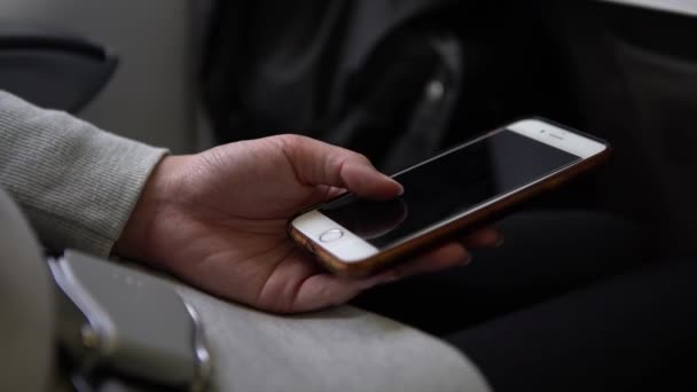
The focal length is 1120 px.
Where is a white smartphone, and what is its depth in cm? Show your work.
Location: (447, 196)
Edge pixels: (307, 249), (598, 139)
Apparent size = √((598 - 307)² + (249 - 139)²) = 311 px
True size ≈ 13.0 cm
Depth = focal length · true size / apparent size = 1120 · 13.0 / 311 = 46.8 cm
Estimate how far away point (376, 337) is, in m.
0.410
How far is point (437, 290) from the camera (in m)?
0.507
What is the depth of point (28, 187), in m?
0.440
